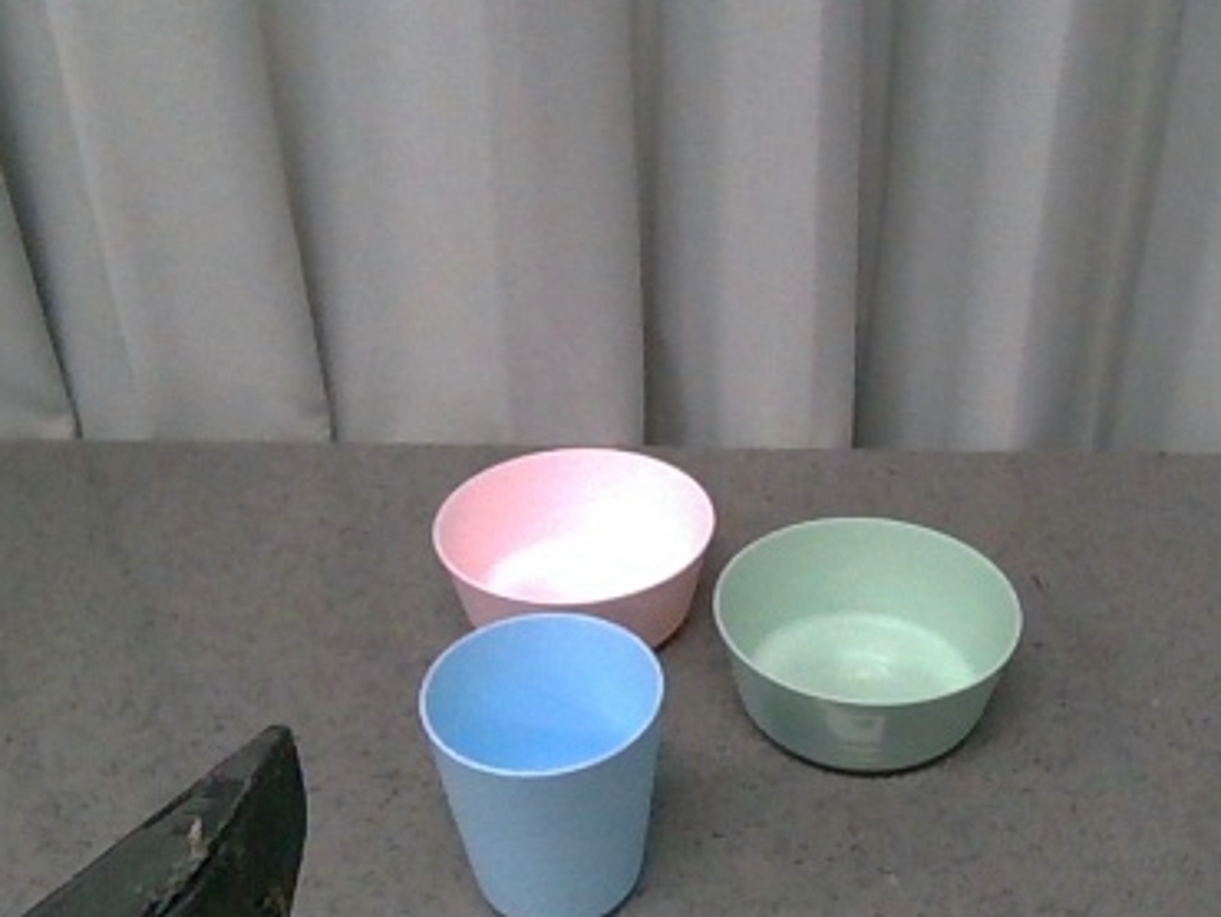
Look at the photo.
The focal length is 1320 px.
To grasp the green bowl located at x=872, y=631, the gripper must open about 112 mm.
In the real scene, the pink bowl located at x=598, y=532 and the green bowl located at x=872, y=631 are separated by 139 mm, point to point.
